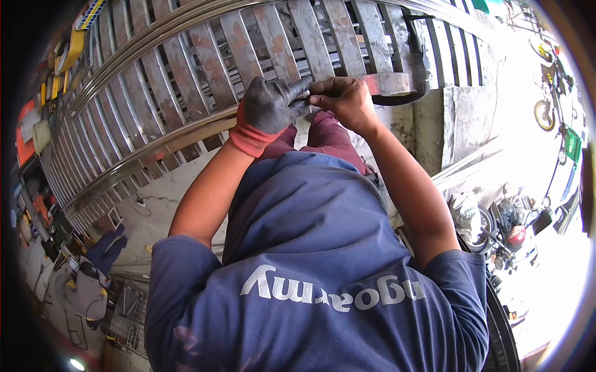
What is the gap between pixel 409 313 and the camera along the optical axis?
6.27 inches

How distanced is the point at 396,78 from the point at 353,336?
493mm

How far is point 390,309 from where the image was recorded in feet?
0.571

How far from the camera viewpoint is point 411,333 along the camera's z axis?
0.139m

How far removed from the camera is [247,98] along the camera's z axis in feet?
0.948

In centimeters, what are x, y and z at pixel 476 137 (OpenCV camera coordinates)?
(161.6, -49.4, 116.7)

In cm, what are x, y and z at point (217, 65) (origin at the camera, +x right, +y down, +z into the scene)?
(-18.7, -27.2, 32.1)

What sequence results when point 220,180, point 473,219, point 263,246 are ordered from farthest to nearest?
1. point 473,219
2. point 220,180
3. point 263,246

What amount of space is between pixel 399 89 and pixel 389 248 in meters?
0.357

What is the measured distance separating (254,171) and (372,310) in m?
0.411

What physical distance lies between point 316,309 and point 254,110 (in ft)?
0.983

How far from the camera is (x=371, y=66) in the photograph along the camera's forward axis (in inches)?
14.57

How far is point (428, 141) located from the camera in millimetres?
1210

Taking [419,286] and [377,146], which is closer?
[419,286]

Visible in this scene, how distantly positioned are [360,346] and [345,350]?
0.017m

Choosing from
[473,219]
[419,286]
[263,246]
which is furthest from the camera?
[473,219]

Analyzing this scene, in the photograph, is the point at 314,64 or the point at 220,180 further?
the point at 314,64

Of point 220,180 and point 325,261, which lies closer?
point 325,261

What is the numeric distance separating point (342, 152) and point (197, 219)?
46.9 cm

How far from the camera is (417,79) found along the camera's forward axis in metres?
0.377

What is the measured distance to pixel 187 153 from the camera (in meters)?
0.432

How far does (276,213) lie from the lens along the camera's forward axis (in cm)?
30.4

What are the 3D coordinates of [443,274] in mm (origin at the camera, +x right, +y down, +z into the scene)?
(214, 128, 212)
